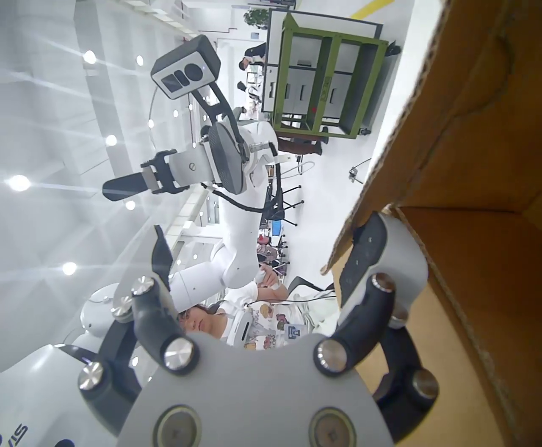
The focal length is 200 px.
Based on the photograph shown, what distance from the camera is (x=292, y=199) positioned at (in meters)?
3.909

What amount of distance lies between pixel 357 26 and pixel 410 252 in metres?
1.921

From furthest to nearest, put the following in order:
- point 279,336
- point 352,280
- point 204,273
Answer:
point 279,336 > point 204,273 > point 352,280

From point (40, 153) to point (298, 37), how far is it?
4.174 metres

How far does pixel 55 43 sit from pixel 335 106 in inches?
187.92

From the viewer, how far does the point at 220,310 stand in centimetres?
92.8

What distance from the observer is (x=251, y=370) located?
5.4 centimetres

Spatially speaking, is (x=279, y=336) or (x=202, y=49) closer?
(x=202, y=49)

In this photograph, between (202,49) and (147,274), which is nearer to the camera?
(147,274)

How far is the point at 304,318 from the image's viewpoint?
892 millimetres

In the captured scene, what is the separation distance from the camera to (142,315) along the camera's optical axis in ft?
0.224

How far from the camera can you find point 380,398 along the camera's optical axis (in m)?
0.061

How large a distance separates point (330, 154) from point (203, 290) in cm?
240.6

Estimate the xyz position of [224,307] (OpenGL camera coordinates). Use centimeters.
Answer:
(-17.6, -42.7, -93.1)

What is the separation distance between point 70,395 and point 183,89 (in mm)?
410

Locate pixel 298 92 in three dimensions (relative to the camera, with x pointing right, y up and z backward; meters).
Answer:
(0.299, 1.019, -1.616)

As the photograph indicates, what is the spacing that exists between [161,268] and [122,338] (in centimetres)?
3.2

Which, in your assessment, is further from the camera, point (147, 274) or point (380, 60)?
point (380, 60)

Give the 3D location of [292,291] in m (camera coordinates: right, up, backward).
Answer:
(0.163, -0.416, -1.105)

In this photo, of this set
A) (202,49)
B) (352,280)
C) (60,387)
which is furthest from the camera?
(60,387)

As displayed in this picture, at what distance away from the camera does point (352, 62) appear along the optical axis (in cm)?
142.2

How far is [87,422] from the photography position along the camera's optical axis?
0.221 meters

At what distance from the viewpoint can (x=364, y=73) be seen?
1.384 meters
